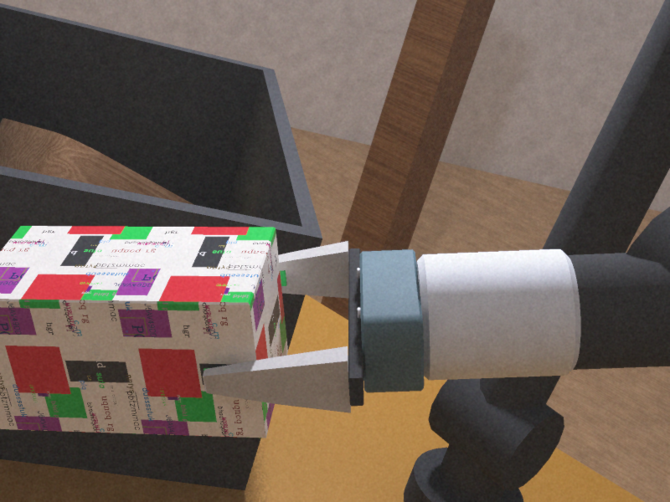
depth of point (227, 174)
[cm]

The z-distance from the camera to point (227, 174) is 102 cm.

depth of the box at (136, 327)
[cm]

The z-distance from the camera to the box at (136, 327) is 41 cm.

depth of point (283, 10)
[cm]

The z-distance from the camera to point (283, 10) is 384 cm.

depth of point (636, 19)
[cm]

The z-distance from the camera to point (636, 19) is 406 cm.

depth of point (322, 175)
[cm]

The z-distance from the camera to point (322, 175) is 364 cm.

